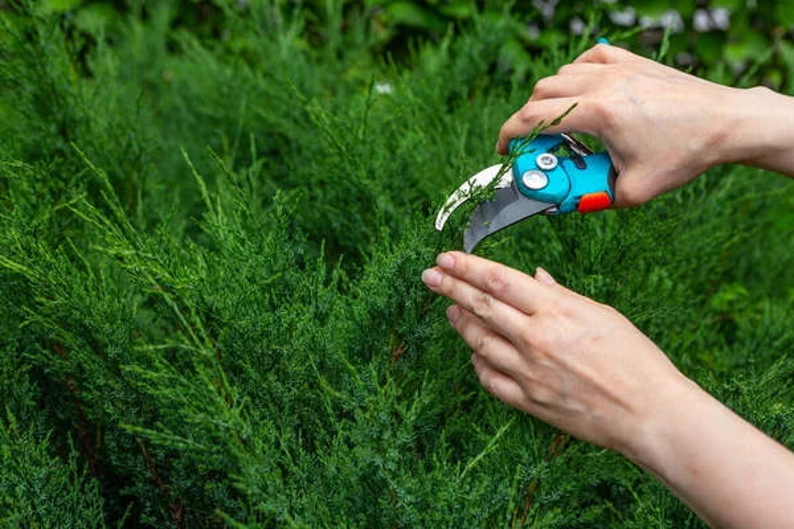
Q1. the depth at the curved metal blade at column 500, row 214?
A1. 70.5 centimetres

Q2. Range to the spot at column 614, row 152?
A2. 74.2 centimetres

Q3. Is the gap between the camera and the pruning shears at column 536, row 185 smaller than 30 centimetres? True or false?
A3. false

Q4. Distance from the spot at column 398, row 312 to the curved metal blade at column 500, row 214?
A4. 9.2 centimetres

Q5. Please compute the straight-line distance between the spot at column 574, row 181 and the pruning shears at column 536, row 185.
A5. 3.3 centimetres

Q6. Depth estimate for the spot at column 557, row 302, please.
A6. 66.1 centimetres

Q7. Camera-to-spot at column 398, row 312 range?
A7. 71.8 centimetres

